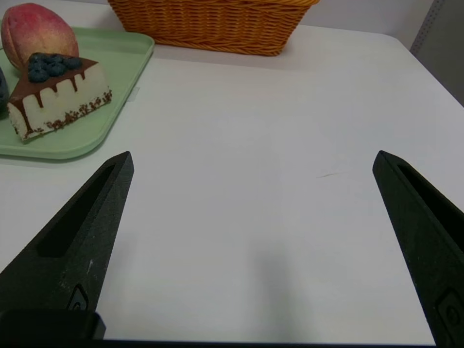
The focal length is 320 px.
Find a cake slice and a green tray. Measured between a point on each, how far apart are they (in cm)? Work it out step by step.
Cake slice: at (63, 91), depth: about 27.1 cm
Green tray: at (122, 49), depth: about 40.8 cm
Gap across the image: about 9.1 cm
Depth gap = 40.8 - 27.1 = 13.7 cm
Total distance = sqrt(gap across the image^2 + depth gap^2) = sqrt(9.1^2 + 13.7^2) = 16.4 cm
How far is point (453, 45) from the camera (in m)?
0.645
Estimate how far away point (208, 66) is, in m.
0.399
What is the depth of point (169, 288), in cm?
18.6
